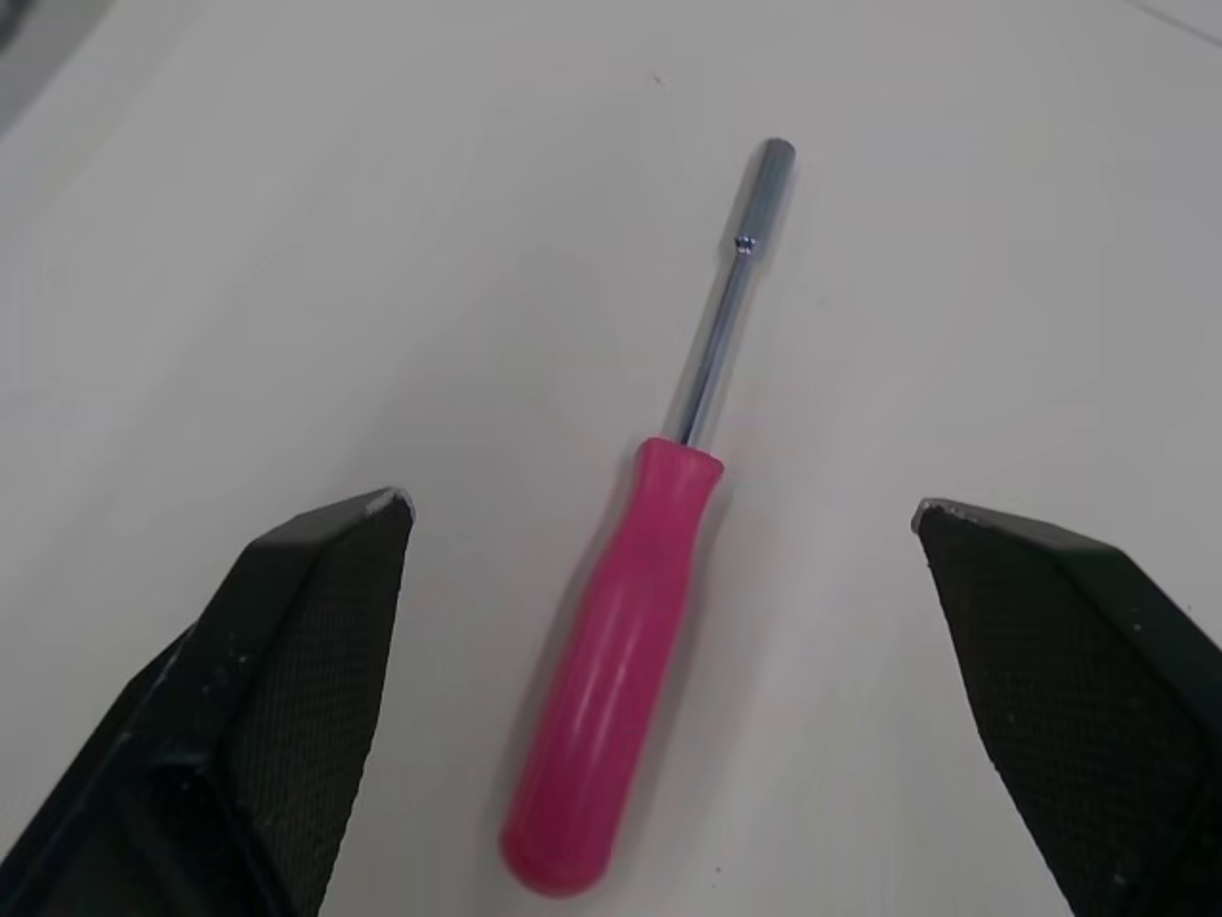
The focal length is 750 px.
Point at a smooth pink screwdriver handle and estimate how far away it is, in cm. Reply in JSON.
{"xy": [558, 839], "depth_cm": 12.5}
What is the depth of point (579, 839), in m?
0.126
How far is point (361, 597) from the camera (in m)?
0.082
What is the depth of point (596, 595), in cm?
14.1
